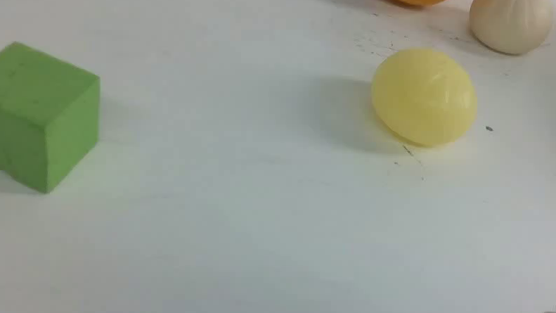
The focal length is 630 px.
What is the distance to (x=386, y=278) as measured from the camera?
251 millimetres

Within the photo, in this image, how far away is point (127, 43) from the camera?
319 millimetres

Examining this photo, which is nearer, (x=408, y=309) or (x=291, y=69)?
(x=408, y=309)

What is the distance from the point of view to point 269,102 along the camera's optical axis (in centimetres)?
31.4

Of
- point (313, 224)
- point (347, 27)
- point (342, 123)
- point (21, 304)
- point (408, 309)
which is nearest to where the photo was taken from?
point (21, 304)

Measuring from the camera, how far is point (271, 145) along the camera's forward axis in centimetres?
29.2

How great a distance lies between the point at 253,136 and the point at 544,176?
0.157 metres

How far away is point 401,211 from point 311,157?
4.8cm

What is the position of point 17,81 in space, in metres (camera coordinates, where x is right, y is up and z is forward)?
(-0.089, 0.025, 0.231)

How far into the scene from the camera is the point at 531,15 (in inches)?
15.03

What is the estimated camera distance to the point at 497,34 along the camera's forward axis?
1.281 feet

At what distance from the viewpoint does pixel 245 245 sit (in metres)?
0.247

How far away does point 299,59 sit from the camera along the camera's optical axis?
0.346 m

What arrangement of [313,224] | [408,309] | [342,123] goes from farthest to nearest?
1. [342,123]
2. [313,224]
3. [408,309]

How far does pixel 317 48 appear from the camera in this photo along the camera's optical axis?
14.09 inches

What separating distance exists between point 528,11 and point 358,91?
0.421ft

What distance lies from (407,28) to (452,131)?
0.117m

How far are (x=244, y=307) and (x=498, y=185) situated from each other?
0.154 metres

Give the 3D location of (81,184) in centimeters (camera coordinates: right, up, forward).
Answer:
(-7.4, -1.1, 25.0)

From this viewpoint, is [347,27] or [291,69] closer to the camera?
[291,69]

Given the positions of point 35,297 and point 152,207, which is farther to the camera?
point 152,207

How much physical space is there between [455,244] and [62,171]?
165 millimetres

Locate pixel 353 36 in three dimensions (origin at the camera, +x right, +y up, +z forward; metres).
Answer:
(0.045, 0.071, 0.377)
